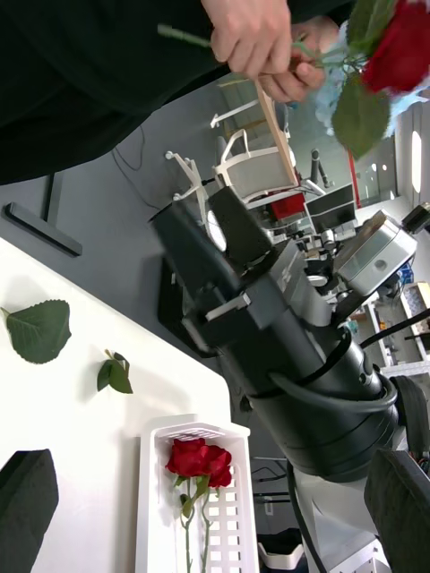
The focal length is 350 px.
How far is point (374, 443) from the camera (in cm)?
21.5
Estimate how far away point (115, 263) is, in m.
2.03
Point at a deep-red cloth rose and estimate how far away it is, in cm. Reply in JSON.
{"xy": [193, 458], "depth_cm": 63.8}
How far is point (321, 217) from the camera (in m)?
3.21
